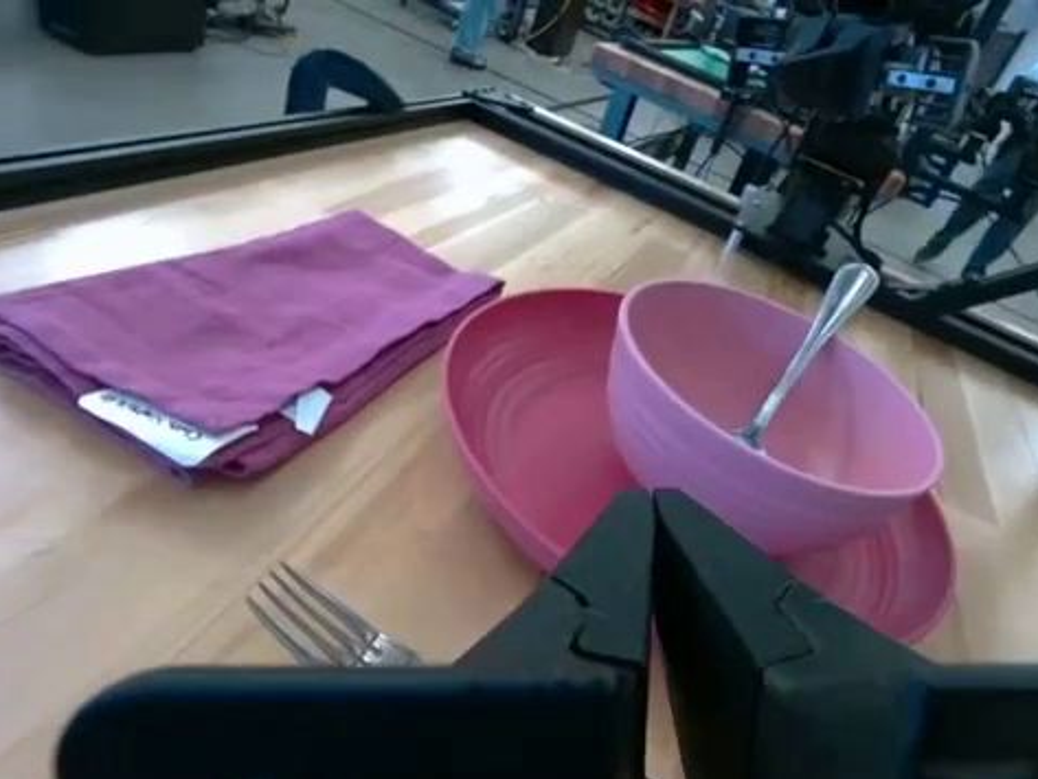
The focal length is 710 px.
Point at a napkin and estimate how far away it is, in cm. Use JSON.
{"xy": [181, 343], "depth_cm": 29.8}
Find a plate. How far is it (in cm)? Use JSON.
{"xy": [532, 347], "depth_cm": 38.5}
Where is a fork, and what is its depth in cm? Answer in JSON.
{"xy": [321, 633], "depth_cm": 22.9}
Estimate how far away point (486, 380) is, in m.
0.343
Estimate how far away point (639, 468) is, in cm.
29.1
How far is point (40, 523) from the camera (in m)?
0.227
